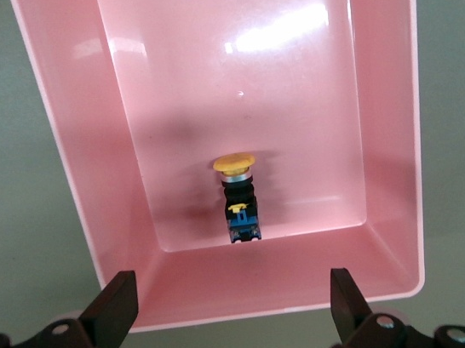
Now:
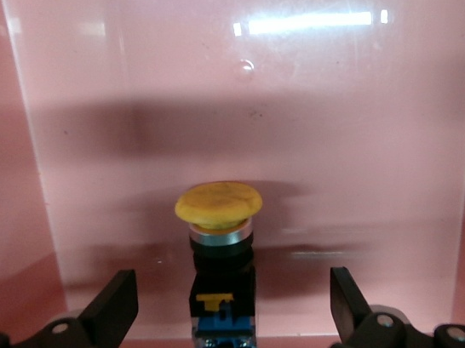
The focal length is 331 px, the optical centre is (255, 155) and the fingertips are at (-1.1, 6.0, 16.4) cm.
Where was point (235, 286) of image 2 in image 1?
[246, 201]
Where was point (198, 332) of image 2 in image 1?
[231, 227]
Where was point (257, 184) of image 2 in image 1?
[251, 152]
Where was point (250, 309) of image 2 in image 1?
[255, 213]
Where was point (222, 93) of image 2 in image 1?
[229, 108]
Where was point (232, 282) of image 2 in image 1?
[245, 200]
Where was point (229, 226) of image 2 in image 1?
[240, 172]
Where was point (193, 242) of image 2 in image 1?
[223, 182]
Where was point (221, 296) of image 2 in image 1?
[240, 205]
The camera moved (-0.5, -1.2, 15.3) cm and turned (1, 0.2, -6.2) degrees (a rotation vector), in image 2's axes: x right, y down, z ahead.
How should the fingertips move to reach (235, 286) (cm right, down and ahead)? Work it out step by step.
Match in image 1: (246, 201)
Lens distortion: small
Without the rotation = (246, 201) rotated by (-1, -0.2, 6.2) degrees = (240, 206)
Parallax in y = 206 − 286 = -80 px
Pixels from centre = 206 − 155 = 51 px
Depth = (focal length × move down − pixels from centre × move ahead) ÷ parallax = (331 × (-1.2) − 51 × 15.3) ÷ (-80) = (-397.2 − 780.3) ÷ (-80) = -1177.5 ÷ (-80) = 14.7 cm
Right of the camera = (x − centre x) × depth ÷ focal length = (235 − 255) × 14.7 ÷ 331 = -0.9 cm
Down from the camera = (y − centre y) × depth ÷ focal length = (286 − 155) × 14.7 ÷ 331 = 5.8 cm
From the fingertips = (right, down, depth) − fingertips = (-0.9, 5.8, 14.7) − (-1.1, 6.0, 16.4) = (0.2, -0.2, -1.7) cm
Between the fingers? yes
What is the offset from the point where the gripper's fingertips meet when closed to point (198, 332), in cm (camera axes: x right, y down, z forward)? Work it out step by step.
Match in image 1: (231, 227)
Lens distortion: small
Without the rotation = (231, 227) rotated by (-1, -0.2, 6.2) degrees = (222, 230)
Parallax in y = 230 − 332 = -102 px
Pixels from centre = 230 − 155 = 75 px
Depth = (focal length × move down − pixels from centre × move ahead) ÷ parallax = (331 × (-1.2) − 75 × 15.3) ÷ (-102) = (-397.2 − 1147.5) ÷ (-102) = -1544.7 ÷ (-102) = 15.1 cm
Right of the camera = (x − centre x) × depth ÷ focal length = (198 − 255) × 15.1 ÷ 331 = -2.6 cm
Down from the camera = (y − centre y) × depth ÷ focal length = (332 − 155) × 15.1 ÷ 331 = 8.1 cm
From the fingertips = (right, down, depth) − fingertips = (-2.6, 8.1, 15.1) − (-1.1, 6.0, 16.4) = (-1.5, 2.1, -1.3) cm
Between the fingers? no
